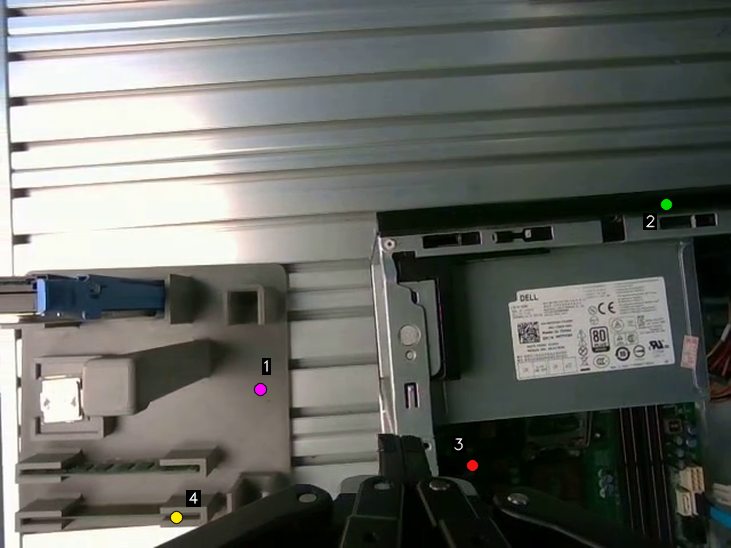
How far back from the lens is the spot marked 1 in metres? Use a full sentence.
Relative to the camera, the spot marked 1 sits at a depth of 0.366 m.
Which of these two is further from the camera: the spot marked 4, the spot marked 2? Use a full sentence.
Comparing how far the spot marked 4 and the spot marked 2 are from the camera, the farther is the spot marked 4.
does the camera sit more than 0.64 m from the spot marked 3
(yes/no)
No
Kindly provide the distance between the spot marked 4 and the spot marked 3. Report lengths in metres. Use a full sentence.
A straight line from the spot marked 4 to the spot marked 3 would be 0.230 m long.
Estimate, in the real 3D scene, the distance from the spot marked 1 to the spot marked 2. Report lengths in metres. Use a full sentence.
Between the spot marked 1 and the spot marked 2, the distance is 0.302 m.
